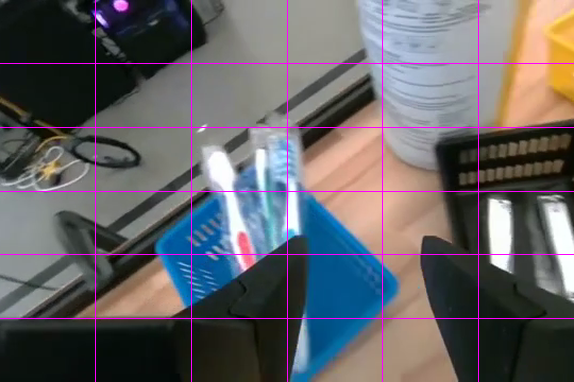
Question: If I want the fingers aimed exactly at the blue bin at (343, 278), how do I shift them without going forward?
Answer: 0.2 inches to the left, then 3.7 inches down

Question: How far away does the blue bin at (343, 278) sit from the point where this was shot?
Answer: 10.3 inches

